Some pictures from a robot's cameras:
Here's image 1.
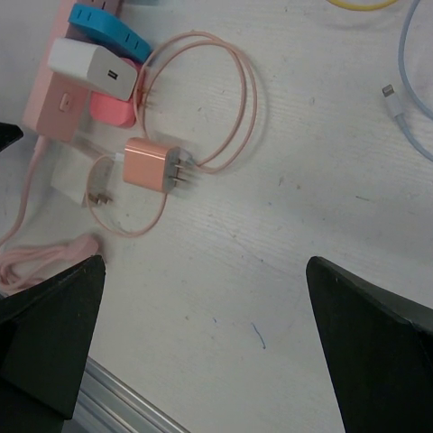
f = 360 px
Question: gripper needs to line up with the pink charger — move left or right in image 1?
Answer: left

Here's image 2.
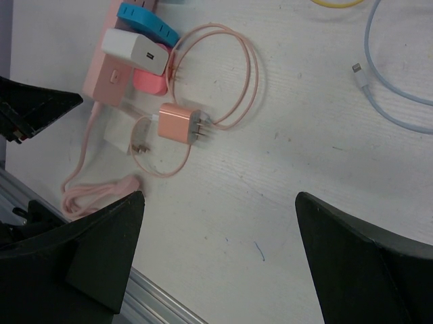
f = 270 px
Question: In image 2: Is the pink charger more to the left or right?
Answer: left

